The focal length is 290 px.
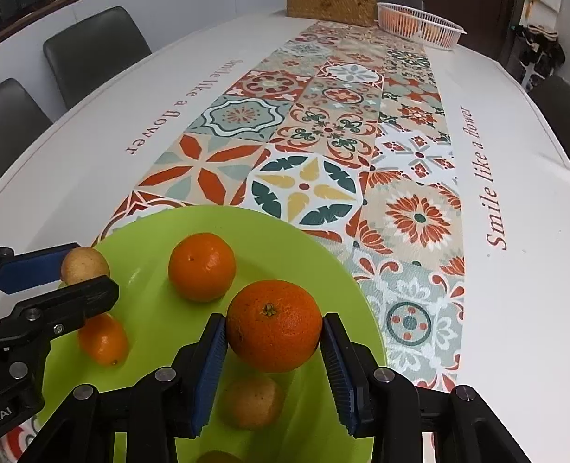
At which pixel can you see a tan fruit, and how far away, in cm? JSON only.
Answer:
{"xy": [252, 402], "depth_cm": 11.7}

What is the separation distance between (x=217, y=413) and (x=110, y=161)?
279 mm

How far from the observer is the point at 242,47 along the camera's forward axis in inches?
19.05

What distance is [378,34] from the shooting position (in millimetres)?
590

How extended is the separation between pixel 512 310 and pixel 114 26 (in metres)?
1.239

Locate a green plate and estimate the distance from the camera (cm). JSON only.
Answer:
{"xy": [316, 259], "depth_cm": 17.2}

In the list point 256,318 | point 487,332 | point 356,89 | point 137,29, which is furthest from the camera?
point 137,29

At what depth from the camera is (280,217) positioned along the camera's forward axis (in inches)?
8.63

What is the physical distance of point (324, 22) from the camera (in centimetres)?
64.1

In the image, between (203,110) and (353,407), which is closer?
(353,407)

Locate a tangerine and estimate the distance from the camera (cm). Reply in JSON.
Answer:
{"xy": [202, 266], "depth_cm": 15.1}

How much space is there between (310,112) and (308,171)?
4.14 inches

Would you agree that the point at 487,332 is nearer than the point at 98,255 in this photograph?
No

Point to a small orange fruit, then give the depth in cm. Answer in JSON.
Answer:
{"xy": [103, 339], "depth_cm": 13.0}

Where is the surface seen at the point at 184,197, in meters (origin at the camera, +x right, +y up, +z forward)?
(-0.085, 0.029, 0.232)

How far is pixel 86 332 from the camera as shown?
12.9 cm

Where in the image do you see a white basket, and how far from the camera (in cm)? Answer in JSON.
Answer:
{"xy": [421, 25], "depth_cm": 55.8}

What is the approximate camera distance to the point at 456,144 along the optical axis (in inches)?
11.44

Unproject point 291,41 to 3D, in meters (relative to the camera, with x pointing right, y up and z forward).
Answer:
(0.018, 0.402, 0.506)

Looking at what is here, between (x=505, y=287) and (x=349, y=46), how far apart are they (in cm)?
53.6

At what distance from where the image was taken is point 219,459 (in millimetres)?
99

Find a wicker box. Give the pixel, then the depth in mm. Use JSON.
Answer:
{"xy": [329, 7], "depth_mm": 625}

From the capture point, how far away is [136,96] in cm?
36.8
